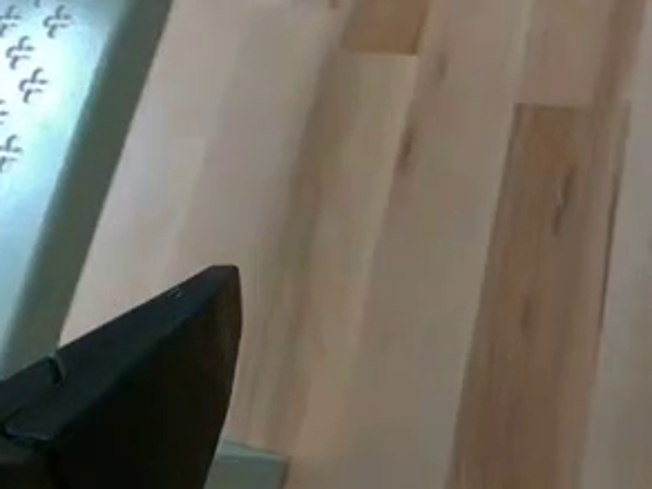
[request] From where this photo was taken, how far away is the spot at (432, 77)? Use cm.
[reply] 29.6
[request] I want the one farther from the camera, the spot at (485, 282) or the spot at (141, 219).
[reply] spot at (141, 219)
[request] What depth does the camera see the spot at (447, 135) at? Use cm.
[reply] 28.6
[request] Tell me if the spot at (27, 177) is beyond 20 centimetres from the camera.
[reply] No.
[request] Please tell me the depth of the spot at (407, 144) as seen from the camera. Use cm.
[reply] 29.2
[request] Depth of the spot at (628, 228) from the viewer? Use cm.
[reply] 24.8
[request] I'd like to know the distance between the spot at (485, 282) and the spot at (141, 219). Use cm.
[reply] 15.9
[request] What distance is there between the spot at (407, 144) and the spot at (628, 228)? Use cm.
[reply] 9.3
